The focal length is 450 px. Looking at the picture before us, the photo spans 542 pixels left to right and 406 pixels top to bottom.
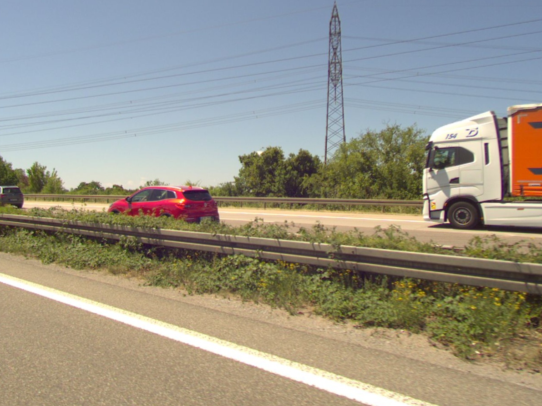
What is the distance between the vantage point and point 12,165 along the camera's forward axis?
72.8m

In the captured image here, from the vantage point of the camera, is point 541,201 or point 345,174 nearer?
point 541,201

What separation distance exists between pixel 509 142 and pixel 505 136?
9.6 inches

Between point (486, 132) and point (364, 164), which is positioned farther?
point (364, 164)

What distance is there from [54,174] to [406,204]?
167ft

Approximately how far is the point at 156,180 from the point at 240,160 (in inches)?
425

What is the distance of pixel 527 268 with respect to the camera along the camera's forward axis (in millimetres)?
4862

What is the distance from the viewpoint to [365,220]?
20.4m

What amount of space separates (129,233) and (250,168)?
26.8 metres

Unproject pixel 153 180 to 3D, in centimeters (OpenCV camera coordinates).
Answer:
(-1120, -209, 4225)

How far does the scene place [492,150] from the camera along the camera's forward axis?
15.8m

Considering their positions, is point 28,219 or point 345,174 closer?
point 28,219

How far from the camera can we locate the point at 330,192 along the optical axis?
30847mm

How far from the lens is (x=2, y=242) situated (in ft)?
38.1

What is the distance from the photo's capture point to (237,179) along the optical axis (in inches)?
1413

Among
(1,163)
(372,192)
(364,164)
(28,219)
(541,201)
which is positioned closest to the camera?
(28,219)

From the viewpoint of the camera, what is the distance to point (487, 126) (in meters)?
16.3

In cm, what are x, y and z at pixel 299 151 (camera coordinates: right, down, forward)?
(203, -365, 3328)

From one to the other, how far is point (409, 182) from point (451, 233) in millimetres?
14961

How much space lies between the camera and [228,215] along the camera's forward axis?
1220 cm

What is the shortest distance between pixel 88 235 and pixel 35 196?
23.1 meters

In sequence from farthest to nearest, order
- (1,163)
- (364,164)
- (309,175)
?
(1,163)
(309,175)
(364,164)

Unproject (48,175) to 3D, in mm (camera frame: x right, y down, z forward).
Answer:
(-29778, -3496, 58032)
